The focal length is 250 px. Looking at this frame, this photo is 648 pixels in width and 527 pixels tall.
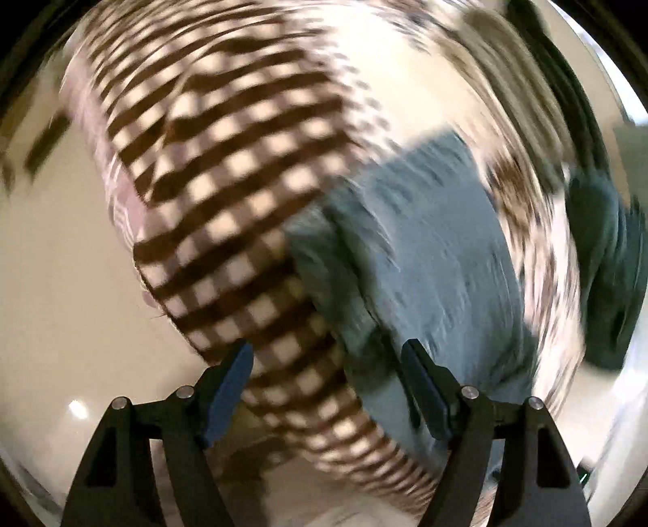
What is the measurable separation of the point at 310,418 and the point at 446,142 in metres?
0.253

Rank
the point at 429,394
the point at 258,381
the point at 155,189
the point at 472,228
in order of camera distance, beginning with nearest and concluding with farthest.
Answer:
the point at 429,394 → the point at 155,189 → the point at 258,381 → the point at 472,228

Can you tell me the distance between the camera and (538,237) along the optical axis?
1.058 feet

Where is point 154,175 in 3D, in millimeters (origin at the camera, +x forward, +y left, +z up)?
(113, 100, 57)

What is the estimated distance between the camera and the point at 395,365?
0.159m

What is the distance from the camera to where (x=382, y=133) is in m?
0.172

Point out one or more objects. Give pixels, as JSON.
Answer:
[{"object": "jeans", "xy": [438, 251]}, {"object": "dark green garment", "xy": [608, 260]}]

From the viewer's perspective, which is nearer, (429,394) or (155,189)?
(429,394)

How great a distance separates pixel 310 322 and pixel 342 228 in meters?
0.060

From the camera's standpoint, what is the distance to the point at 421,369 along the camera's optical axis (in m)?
0.091

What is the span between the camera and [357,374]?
15.9cm

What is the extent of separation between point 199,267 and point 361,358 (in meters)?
0.115

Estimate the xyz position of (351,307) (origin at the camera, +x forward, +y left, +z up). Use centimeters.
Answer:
(15.1, -1.6, -2.1)

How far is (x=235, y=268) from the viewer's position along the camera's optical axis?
0.442 feet

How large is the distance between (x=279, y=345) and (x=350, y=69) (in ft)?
0.727

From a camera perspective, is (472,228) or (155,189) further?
(472,228)

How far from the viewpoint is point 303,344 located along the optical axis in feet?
0.498

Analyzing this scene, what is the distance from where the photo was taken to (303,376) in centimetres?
15.3
